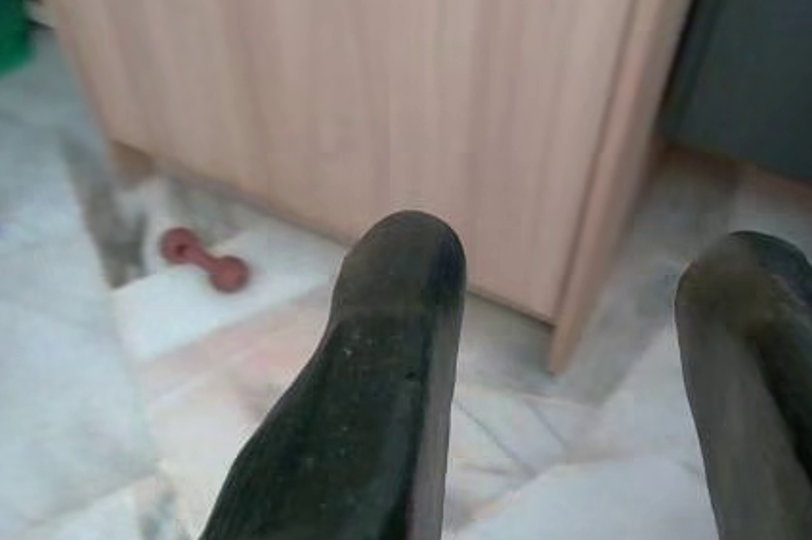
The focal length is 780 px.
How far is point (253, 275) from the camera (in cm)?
82.6
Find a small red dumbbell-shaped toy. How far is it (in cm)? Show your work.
Position in the image: (178, 243)
Edge pixels: (163, 237), (245, 283)
Apparent size = sqrt((245 - 163)^2 + (283 - 237)^2) = 94 px
Real size: about 10.3 cm
Distance from the camera = focal length * real size / apparent size = 780 * 10.3 / 94 = 85.5 cm
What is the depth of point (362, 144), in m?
0.68
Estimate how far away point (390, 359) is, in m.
0.07
